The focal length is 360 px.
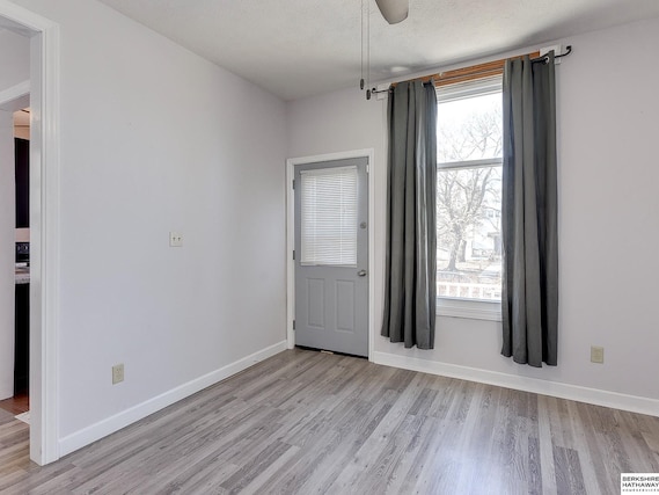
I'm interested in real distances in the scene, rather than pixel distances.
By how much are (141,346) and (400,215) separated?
7.64ft

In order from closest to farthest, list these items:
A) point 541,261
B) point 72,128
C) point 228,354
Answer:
point 72,128 < point 541,261 < point 228,354

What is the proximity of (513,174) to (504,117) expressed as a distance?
1.54 ft

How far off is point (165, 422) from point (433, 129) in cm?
314

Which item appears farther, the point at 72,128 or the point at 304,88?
the point at 304,88

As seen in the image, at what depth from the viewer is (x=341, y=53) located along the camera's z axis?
116 inches

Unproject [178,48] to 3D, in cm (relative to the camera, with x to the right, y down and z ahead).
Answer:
(-116, -154, 278)

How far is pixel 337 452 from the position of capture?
211cm

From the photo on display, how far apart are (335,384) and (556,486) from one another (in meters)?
1.69

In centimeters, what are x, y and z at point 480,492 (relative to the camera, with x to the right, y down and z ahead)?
(75, 121, 177)

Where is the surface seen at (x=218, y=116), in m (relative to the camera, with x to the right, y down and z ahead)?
(-0.97, -1.15, 3.15)

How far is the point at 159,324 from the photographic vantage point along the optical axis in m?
2.66

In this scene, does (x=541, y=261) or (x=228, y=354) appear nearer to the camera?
(x=541, y=261)

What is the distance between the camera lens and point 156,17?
95.7 inches

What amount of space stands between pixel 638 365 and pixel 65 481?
366cm

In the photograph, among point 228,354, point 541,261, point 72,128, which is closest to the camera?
point 72,128

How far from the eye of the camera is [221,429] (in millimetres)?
2366

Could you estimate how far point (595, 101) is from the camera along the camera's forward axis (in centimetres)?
264

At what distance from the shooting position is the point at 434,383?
122 inches

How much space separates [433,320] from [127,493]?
8.13ft

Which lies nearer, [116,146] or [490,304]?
[116,146]

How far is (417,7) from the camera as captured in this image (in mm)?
2327

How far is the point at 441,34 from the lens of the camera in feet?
8.68
